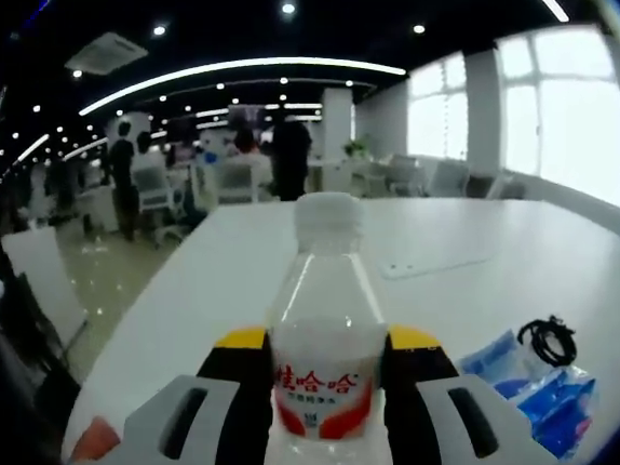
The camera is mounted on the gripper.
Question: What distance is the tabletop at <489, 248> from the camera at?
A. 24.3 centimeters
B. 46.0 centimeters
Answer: B. 46.0 centimeters

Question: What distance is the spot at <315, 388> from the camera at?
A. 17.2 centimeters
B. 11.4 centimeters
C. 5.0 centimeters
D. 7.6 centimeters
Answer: D. 7.6 centimeters

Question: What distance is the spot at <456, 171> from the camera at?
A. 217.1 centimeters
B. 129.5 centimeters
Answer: A. 217.1 centimeters

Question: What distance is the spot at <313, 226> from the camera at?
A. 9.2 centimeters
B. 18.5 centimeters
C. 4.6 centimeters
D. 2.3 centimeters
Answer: A. 9.2 centimeters

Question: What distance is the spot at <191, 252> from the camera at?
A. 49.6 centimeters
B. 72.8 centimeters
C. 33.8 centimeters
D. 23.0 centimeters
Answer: A. 49.6 centimeters

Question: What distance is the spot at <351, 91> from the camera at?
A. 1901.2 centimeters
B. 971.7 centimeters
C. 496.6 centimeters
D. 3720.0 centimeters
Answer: C. 496.6 centimeters

